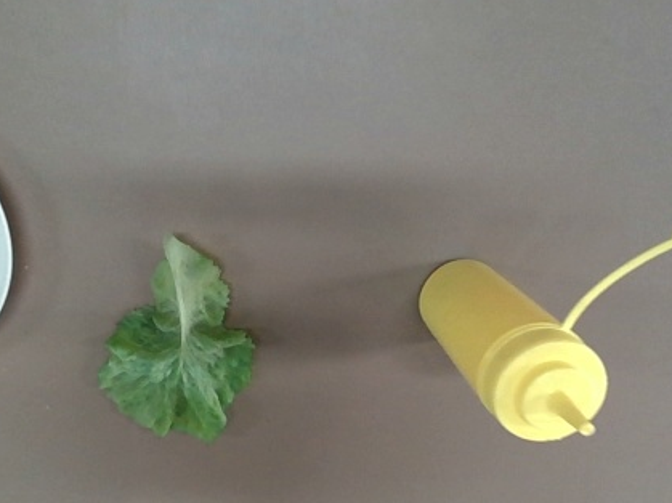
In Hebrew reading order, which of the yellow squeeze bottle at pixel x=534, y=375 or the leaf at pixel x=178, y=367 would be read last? the leaf
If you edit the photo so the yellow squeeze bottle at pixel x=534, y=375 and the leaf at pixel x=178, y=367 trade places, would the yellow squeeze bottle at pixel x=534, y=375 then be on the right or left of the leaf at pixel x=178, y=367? left
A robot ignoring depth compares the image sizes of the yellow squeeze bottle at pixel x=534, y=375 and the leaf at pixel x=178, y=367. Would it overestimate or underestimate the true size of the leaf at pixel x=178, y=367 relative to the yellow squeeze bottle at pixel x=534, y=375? underestimate
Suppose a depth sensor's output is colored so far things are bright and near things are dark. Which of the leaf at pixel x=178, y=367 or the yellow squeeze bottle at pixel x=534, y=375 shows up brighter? the leaf
